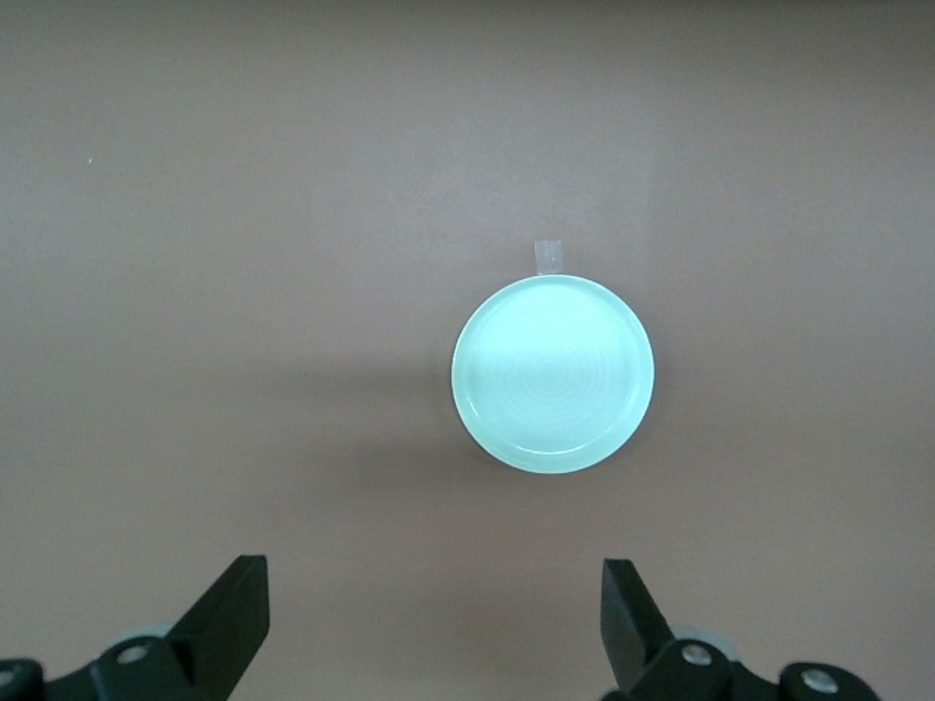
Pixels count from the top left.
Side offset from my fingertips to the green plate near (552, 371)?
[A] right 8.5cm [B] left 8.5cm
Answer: [A]
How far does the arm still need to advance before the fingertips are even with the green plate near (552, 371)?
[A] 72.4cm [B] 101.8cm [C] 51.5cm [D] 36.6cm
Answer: [D]
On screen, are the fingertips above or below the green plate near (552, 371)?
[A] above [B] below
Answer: [B]
